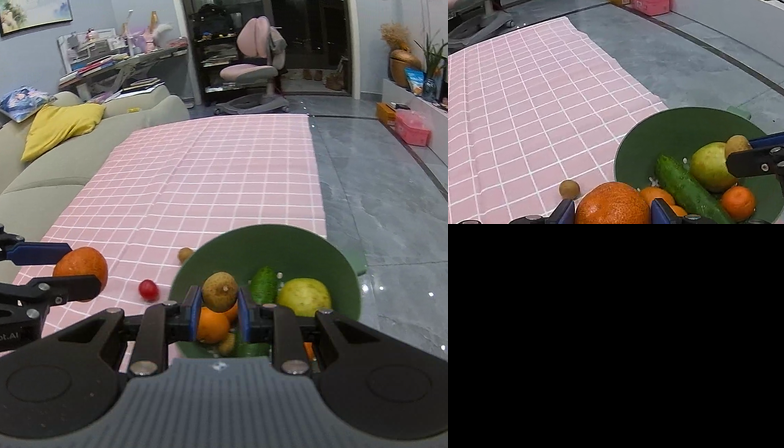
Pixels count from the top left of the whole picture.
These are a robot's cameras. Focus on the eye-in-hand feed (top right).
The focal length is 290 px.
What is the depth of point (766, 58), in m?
1.42
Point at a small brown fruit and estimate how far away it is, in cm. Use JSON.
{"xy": [569, 189], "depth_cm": 36.6}
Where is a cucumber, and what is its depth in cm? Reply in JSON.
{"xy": [686, 188], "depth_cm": 32.2}
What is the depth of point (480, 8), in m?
2.17
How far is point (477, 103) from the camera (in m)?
0.57
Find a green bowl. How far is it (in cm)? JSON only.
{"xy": [634, 146], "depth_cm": 34.7}
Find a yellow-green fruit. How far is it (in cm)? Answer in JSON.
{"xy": [707, 167], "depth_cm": 33.4}
